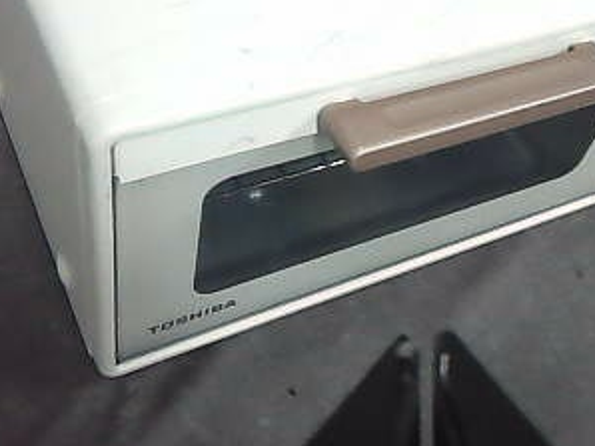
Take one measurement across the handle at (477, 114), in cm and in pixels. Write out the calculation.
Actual size ≈ 2.4 cm
Endpoints: (469, 78), (483, 137)
Apparent size = √((483 − 469)² + (137 − 78)²) = 61 px
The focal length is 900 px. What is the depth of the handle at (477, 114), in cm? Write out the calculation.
Depth = focal length × actual size ÷ apparent size = 900 × 2.4 ÷ 61 = 35.4 cm
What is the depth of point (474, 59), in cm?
35.9
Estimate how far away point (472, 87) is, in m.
0.35
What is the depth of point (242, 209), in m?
0.37
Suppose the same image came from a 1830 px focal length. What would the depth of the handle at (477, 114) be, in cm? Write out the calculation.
Depth = focal length × actual size ÷ apparent size = 1830 × 2.4 ÷ 61 = 72.0 cm
